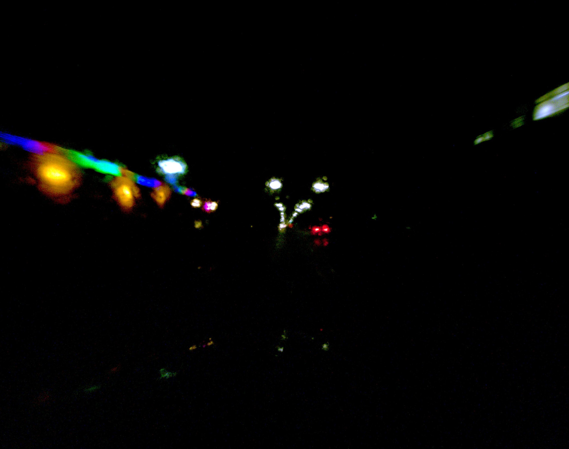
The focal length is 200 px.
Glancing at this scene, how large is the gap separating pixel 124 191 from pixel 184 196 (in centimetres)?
679

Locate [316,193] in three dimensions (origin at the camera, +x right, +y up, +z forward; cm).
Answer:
(998, 1068, 6458)

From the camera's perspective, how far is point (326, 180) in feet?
109

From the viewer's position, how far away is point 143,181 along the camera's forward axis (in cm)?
1469

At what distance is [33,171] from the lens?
834cm

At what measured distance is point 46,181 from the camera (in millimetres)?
8777

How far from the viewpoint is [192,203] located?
18.0 meters

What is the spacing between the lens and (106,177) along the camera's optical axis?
461 inches

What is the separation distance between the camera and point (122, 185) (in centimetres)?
1281

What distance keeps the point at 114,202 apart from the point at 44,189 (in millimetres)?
3706

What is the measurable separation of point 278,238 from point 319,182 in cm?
1443

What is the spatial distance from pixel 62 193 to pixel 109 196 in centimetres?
275

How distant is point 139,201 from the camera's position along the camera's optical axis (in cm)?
1455

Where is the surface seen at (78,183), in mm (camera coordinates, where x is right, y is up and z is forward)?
(-10610, 2209, 10259)

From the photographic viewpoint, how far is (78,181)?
10.1 m

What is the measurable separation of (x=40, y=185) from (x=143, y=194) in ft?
21.6

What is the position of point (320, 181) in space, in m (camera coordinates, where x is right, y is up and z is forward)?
(5.86, 7.56, 33.33)

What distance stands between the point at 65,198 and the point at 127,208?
3.73 m
